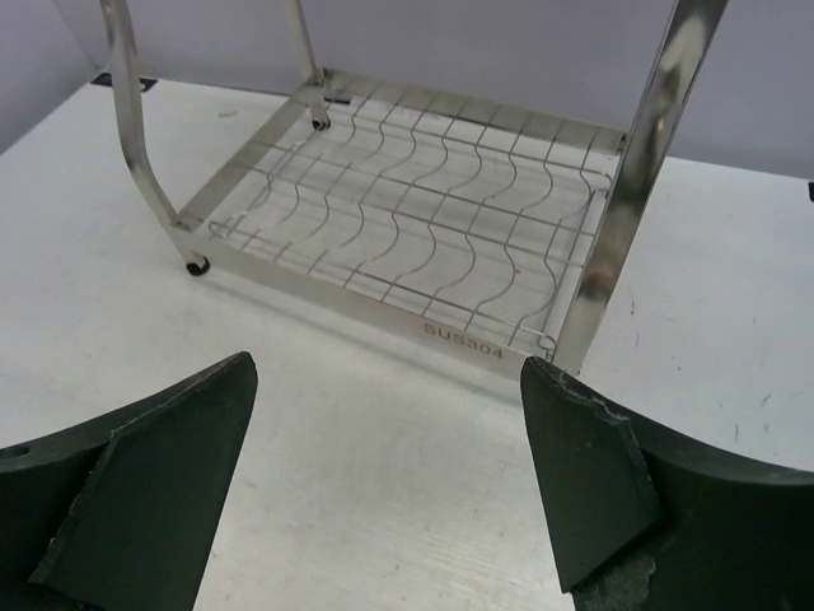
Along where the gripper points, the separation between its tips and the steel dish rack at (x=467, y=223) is 13.0 inches.
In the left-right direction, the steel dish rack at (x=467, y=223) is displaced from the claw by 2.7 inches to the right.
